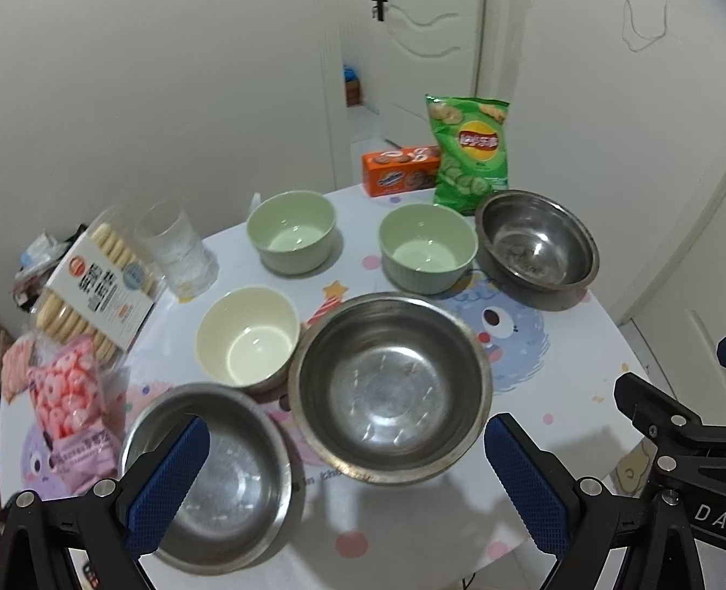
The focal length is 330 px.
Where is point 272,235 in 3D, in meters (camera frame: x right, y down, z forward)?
(-0.122, -0.083, 0.440)

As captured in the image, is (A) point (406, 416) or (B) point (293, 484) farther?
(A) point (406, 416)

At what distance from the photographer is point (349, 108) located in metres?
2.378

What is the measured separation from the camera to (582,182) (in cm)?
97.8

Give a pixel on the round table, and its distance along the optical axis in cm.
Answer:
(562, 373), 32.7 cm

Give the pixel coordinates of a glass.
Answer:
(178,248)

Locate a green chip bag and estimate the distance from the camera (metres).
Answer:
[470,154], 0.430 metres

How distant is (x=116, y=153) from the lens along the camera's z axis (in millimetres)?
700

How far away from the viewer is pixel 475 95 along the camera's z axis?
122.8 centimetres

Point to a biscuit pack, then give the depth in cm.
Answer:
(96, 286), 30.5 cm

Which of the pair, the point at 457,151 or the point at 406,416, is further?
the point at 457,151

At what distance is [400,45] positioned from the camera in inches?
54.37

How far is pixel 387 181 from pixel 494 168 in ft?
0.534

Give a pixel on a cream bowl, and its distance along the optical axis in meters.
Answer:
(248, 338), 0.363 meters

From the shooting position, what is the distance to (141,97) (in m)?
0.630

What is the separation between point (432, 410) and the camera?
0.310 metres

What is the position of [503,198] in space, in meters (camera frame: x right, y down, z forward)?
(0.200, -0.140, 0.434)

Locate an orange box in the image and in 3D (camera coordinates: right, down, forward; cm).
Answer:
[400, 170], at (5.7, -18.7, 47.7)

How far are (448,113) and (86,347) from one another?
21.36 inches

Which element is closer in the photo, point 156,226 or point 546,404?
point 546,404

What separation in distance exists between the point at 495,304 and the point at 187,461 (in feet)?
1.222

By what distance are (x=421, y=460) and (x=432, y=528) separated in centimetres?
7.2

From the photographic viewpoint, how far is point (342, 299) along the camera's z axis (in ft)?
1.290
